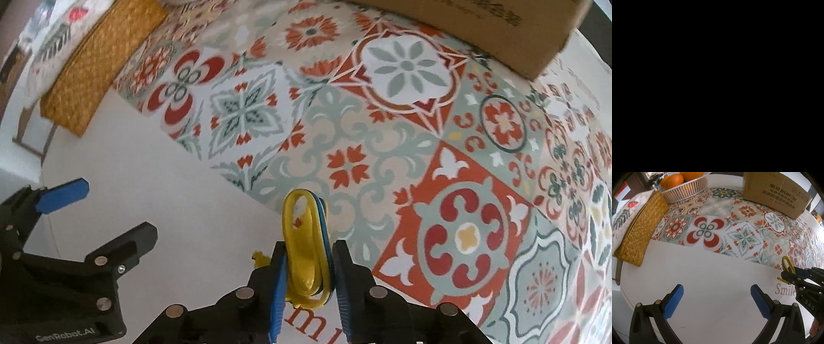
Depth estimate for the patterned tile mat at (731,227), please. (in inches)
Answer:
6.9 inches
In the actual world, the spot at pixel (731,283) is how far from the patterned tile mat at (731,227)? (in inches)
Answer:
4.9 inches
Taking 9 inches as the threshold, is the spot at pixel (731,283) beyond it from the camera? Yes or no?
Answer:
no
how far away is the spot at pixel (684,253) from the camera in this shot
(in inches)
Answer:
6.7 inches
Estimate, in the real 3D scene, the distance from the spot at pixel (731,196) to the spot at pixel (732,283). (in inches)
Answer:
11.0 inches
